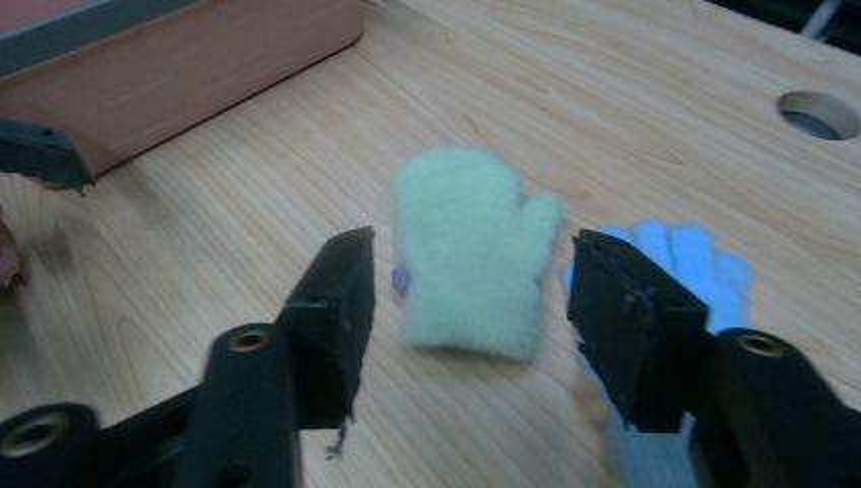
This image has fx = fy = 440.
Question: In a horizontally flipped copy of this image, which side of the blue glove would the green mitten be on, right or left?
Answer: right

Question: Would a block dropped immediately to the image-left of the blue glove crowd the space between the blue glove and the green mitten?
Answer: yes

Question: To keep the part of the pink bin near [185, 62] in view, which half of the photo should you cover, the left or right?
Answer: right

